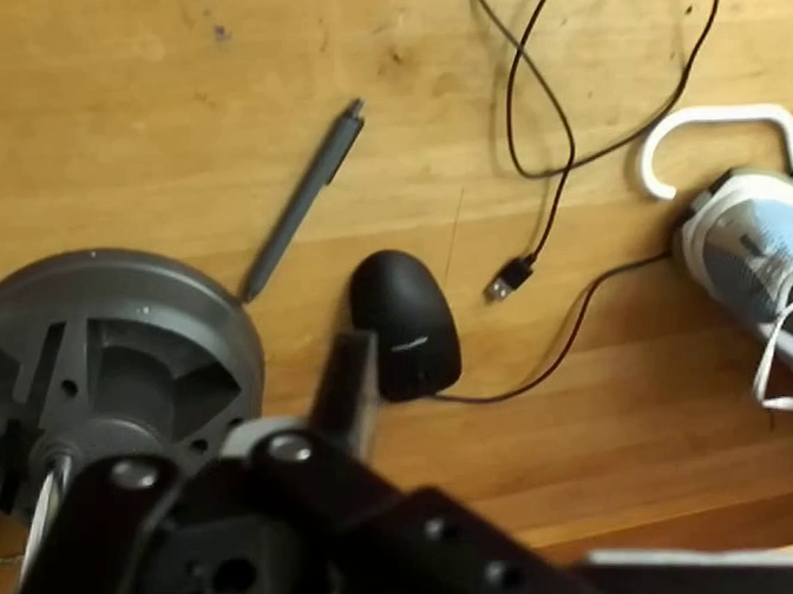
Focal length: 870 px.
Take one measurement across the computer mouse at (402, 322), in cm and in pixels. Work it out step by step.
Physical size: about 10.2 cm
Edges: (370, 254), (437, 394)
Size in the image = sqrt((437 - 370)^2 + (394 - 254)^2) = 155 px
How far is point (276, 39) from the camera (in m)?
0.452
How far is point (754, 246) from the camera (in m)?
0.487
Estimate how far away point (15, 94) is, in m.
0.436
